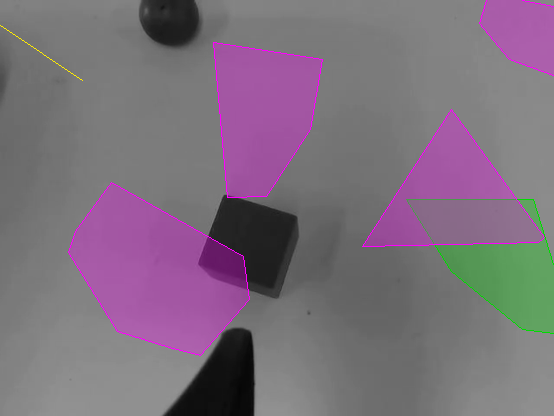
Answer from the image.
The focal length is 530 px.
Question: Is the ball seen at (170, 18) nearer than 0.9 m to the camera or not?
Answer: Yes

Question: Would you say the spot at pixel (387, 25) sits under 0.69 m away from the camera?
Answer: Yes

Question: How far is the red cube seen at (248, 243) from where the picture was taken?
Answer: About 0.324 m

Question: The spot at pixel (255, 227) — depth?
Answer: About 0.327 m

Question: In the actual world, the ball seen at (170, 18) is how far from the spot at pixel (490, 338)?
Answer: About 0.322 m

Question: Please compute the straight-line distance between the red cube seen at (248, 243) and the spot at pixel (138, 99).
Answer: About 0.169 m

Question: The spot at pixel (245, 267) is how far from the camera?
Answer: About 0.320 m

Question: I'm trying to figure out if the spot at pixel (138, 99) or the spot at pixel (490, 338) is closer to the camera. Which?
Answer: The spot at pixel (490, 338)

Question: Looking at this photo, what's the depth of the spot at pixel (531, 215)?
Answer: About 0.371 m

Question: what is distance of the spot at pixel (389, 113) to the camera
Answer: About 0.400 m

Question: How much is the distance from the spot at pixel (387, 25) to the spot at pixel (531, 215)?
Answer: About 0.184 m

